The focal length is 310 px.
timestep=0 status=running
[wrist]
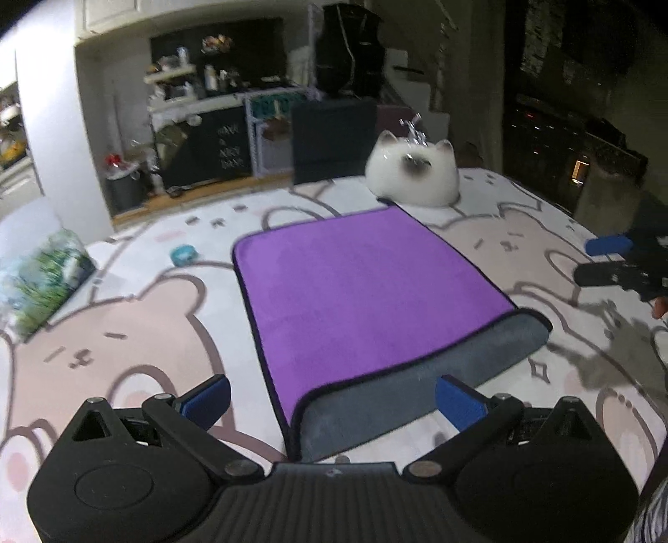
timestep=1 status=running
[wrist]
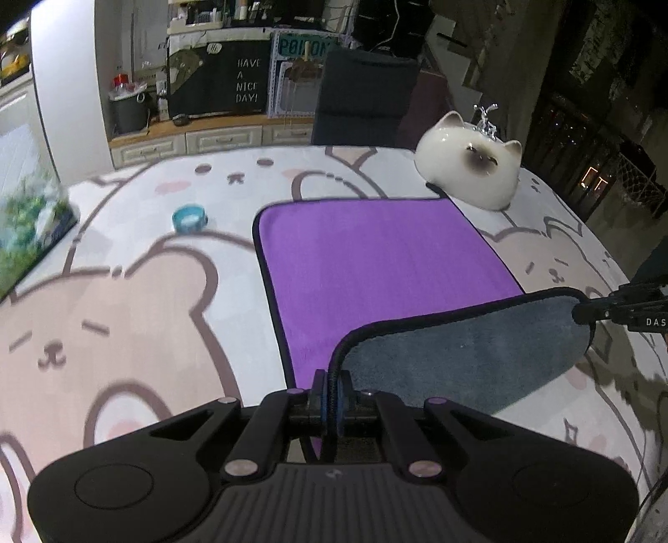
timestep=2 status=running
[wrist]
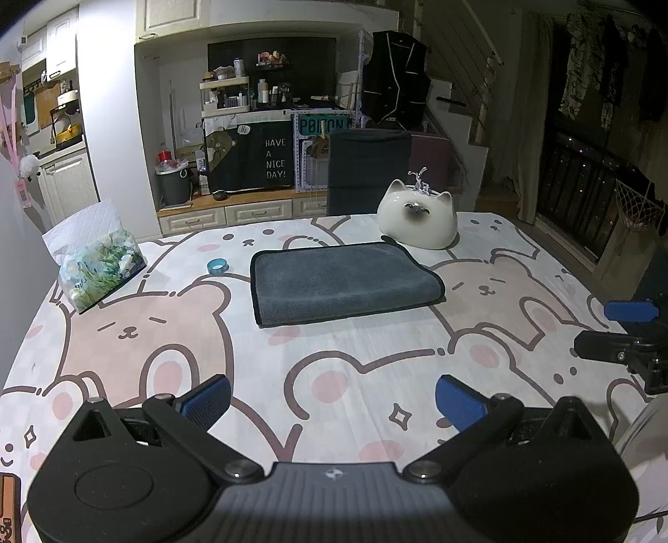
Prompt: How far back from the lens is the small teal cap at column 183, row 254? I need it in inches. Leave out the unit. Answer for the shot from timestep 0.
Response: 15.8

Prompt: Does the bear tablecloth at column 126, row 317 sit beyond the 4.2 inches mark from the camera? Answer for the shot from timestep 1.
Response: Yep

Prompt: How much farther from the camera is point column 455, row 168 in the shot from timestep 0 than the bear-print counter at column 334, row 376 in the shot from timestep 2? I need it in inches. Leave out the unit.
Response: 4.4

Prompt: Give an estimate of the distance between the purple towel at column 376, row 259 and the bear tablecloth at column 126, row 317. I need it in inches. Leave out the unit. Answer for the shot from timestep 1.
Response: 9.9

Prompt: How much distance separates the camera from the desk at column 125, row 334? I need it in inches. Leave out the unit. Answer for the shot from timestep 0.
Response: 12.0

